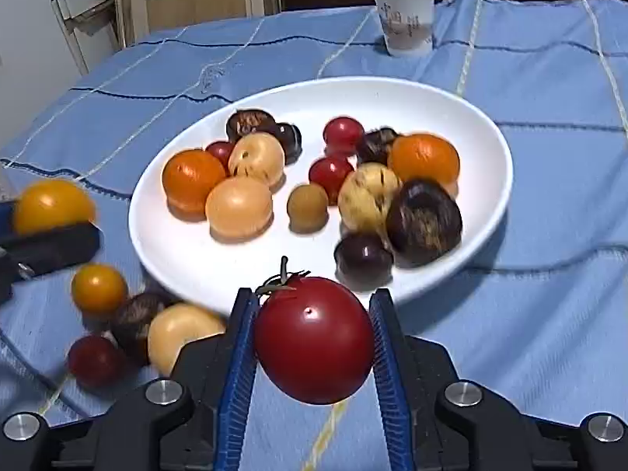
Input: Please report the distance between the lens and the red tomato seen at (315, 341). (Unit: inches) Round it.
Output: The depth is 4 inches.
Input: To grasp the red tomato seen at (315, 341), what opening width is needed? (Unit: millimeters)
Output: 30 millimeters
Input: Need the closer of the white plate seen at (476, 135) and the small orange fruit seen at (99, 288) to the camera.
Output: the small orange fruit
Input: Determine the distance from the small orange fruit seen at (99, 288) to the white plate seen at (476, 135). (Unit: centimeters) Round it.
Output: The distance is about 27 centimeters.
